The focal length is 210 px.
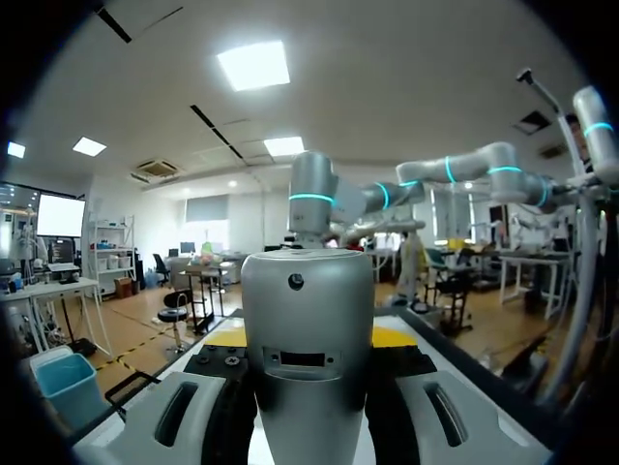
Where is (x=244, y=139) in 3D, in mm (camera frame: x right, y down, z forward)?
(-1092, -1553, 2798)

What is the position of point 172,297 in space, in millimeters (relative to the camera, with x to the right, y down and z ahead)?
(-1139, 468, 1315)

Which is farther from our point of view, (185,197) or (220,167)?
(185,197)

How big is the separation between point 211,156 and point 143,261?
10.258ft

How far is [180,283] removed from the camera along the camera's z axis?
12.075 ft

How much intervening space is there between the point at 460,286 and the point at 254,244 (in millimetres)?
4259

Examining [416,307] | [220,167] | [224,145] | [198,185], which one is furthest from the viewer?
[198,185]

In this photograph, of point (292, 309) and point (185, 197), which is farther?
point (185, 197)

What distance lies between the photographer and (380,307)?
743 millimetres

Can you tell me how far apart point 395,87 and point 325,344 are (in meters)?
2.464

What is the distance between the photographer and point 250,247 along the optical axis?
15.593ft

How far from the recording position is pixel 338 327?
6.4 centimetres

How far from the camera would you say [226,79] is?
4.718 feet

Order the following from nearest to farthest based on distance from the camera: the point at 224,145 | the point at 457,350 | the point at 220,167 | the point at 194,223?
the point at 457,350
the point at 224,145
the point at 220,167
the point at 194,223

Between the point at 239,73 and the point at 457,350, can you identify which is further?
the point at 239,73

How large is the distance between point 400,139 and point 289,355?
11.670ft

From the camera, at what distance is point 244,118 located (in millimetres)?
2218

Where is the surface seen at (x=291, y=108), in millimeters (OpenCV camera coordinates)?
(-276, -1601, 2119)

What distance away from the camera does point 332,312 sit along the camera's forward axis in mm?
63

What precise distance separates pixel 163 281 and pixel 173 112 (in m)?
4.149

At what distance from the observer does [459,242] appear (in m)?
3.739

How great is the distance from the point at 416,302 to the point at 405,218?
92.9 centimetres

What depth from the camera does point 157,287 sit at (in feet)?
12.573
